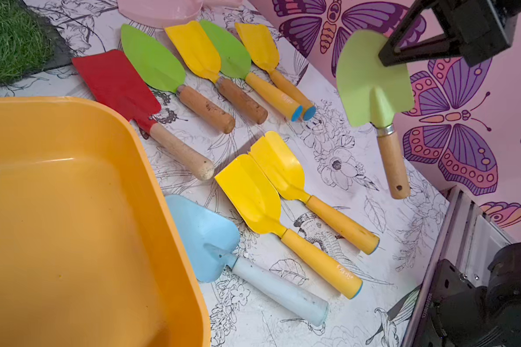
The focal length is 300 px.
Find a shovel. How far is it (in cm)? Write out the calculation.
Position in the image: (373, 86)
Edges: (355, 32), (406, 170)
Size in the image = √((406 − 355)² + (170 − 32)²) = 147 px
Physical size ≈ 15.9 cm
Depth = focal length × physical size ÷ size in the image = 300 × 15.9 ÷ 147 = 32.4 cm
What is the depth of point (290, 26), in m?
0.617
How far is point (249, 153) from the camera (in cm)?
37.0
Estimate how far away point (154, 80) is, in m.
0.377
